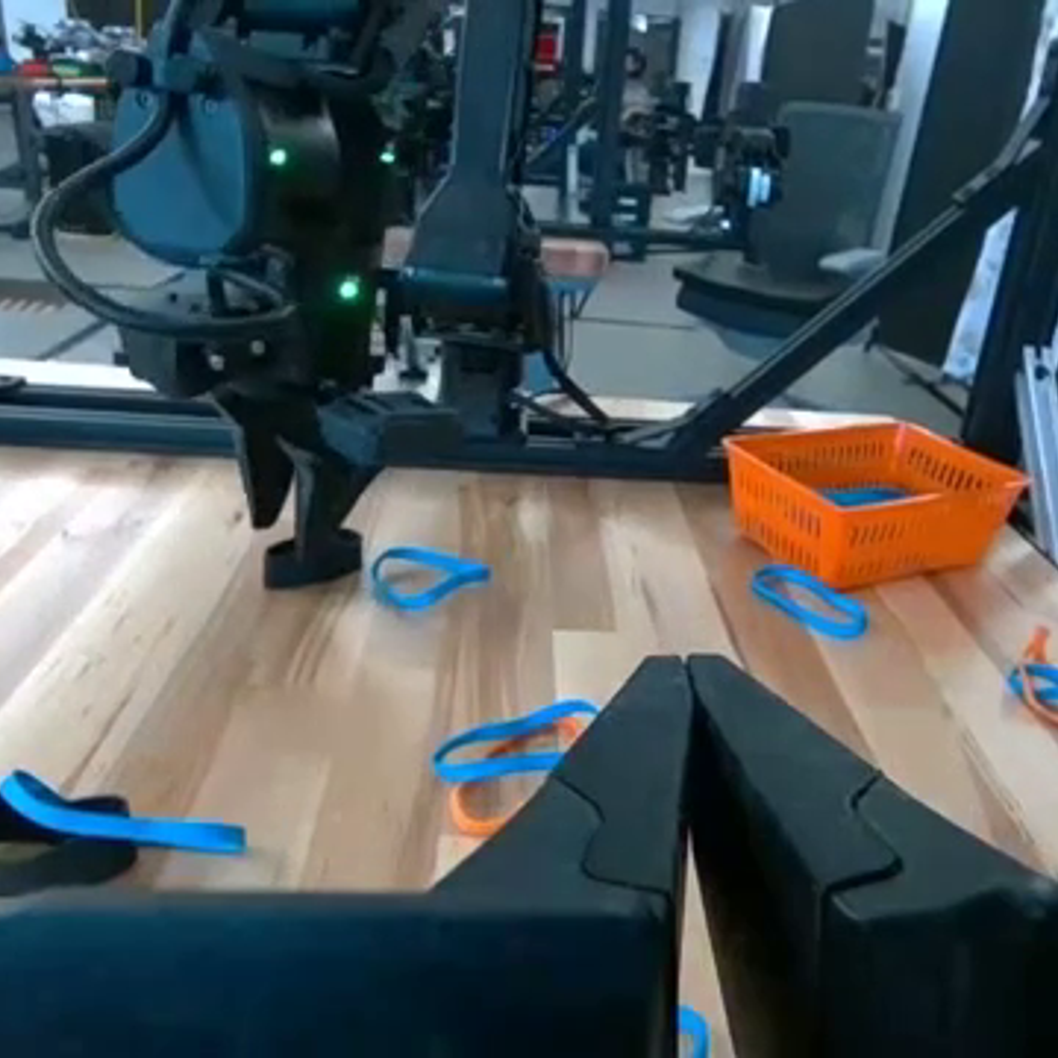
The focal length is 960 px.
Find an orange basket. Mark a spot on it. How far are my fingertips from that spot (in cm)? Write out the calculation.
Where the fingertips would meet: pixel (694, 703), depth ≈ 11.0 cm
Orange basket: pixel (856, 545), depth ≈ 51.3 cm
Forward = object depth − fingertip depth = 51.3 − 11.0 = 40.3 cm
Right of the fingertips ≈ 12.5 cm
Down from the fingertips ≈ -1.5 cm
Straight-line distance = √(forward² + right² + down²) = √(40.3² + 12.5² + (-1.5)²) = 42.2 cm
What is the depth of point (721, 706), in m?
0.09
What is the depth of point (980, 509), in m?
0.55
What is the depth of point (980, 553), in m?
0.57
